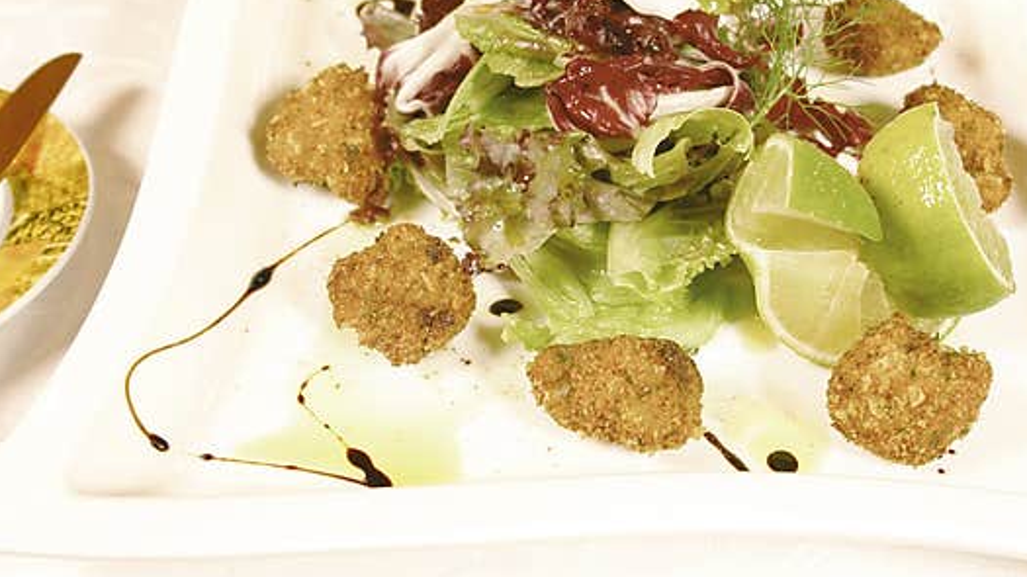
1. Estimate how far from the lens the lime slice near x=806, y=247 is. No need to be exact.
It's about 0.47 m away.
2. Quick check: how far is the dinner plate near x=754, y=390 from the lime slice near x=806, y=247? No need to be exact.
About 0.04 m.
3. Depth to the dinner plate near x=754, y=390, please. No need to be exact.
The camera is 0.48 m from the dinner plate near x=754, y=390.
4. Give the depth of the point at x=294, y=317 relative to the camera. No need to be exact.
That's 0.48 m.
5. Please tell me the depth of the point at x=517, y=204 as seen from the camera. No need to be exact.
Approximately 0.49 m.
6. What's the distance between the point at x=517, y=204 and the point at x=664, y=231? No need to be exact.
About 0.04 m, straight-line.
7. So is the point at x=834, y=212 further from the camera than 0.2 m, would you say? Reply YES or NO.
YES
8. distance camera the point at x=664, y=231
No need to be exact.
Estimated at 0.49 m.
